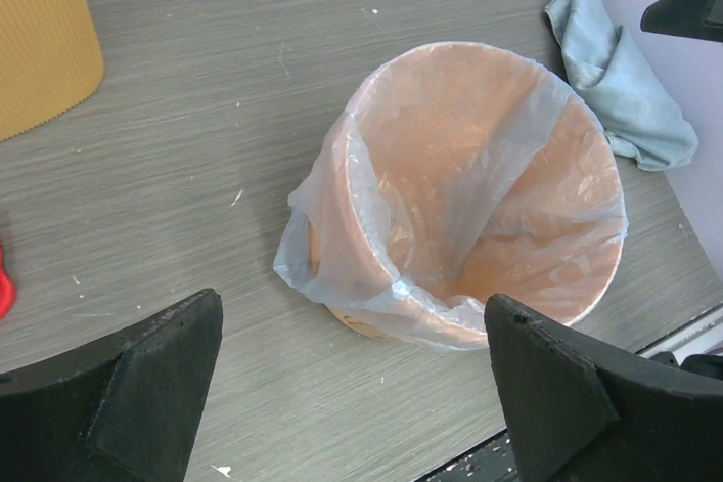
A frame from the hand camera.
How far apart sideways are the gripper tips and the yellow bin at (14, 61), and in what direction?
The off-center distance of the yellow bin at (14, 61) from the gripper centerline is 303 millimetres to the left.
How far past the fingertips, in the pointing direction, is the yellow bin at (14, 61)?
Along the gripper's pointing direction, the yellow bin at (14, 61) lies ahead of the fingertips by 293 millimetres.
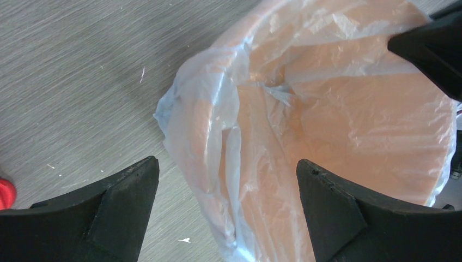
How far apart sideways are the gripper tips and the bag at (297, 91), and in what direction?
The off-center distance of the bag at (297, 91) from the gripper centerline is 102 millimetres to the right.
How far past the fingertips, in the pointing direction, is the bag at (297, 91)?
Along the gripper's pointing direction, the bag at (297, 91) lies ahead of the fingertips by 190 millimetres.
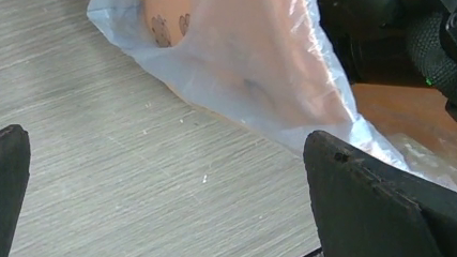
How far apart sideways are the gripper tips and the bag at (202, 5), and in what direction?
The off-center distance of the bag at (202, 5) from the gripper centerline is 16 millimetres to the right.
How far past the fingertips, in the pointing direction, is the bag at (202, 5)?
Along the gripper's pointing direction, the bag at (202, 5) lies ahead of the fingertips by 75 millimetres.
